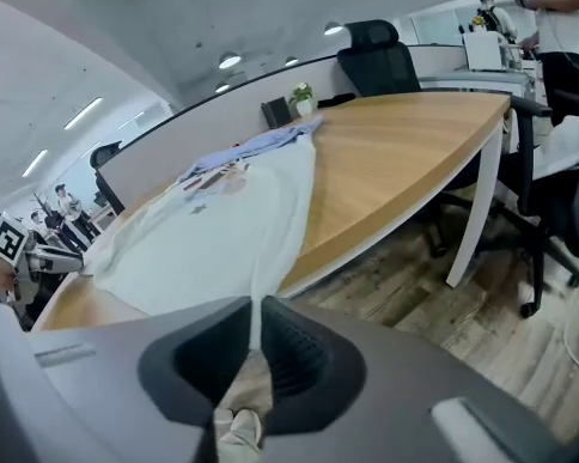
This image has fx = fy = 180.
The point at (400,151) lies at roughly 20 centimetres from the camera.
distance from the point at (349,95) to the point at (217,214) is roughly 89 centimetres
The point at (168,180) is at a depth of 70 centimetres.
